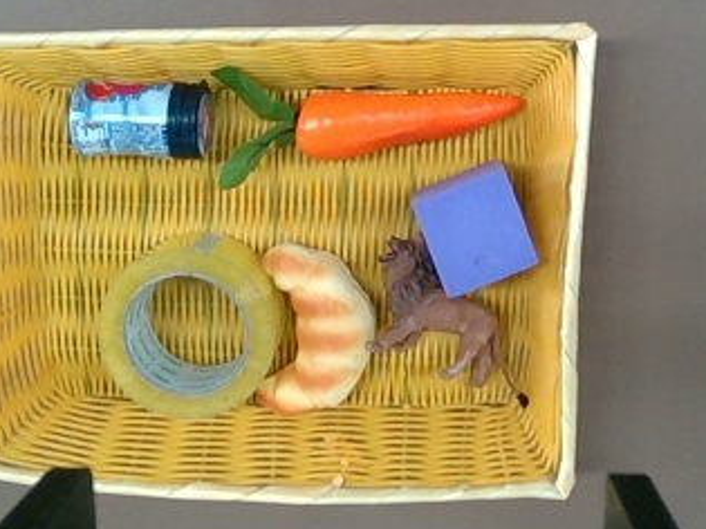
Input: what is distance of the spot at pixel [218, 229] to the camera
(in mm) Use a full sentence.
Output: Along the camera's viewing axis, the spot at pixel [218, 229] is 592 millimetres out.
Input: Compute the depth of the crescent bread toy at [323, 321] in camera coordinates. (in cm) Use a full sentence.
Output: The camera sees the crescent bread toy at [323, 321] at a depth of 56.2 centimetres.
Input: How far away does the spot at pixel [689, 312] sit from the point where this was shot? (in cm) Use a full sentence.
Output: Along the camera's viewing axis, the spot at pixel [689, 312] is 57.5 centimetres out.
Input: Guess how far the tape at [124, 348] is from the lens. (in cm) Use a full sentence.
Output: The camera is separated from the tape at [124, 348] by 56.5 centimetres.
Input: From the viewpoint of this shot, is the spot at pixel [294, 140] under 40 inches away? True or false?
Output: True.
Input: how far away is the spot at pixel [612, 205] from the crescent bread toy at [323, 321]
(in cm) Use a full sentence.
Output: A straight line from the crescent bread toy at [323, 321] to the spot at pixel [612, 205] would be 20.4 centimetres long.
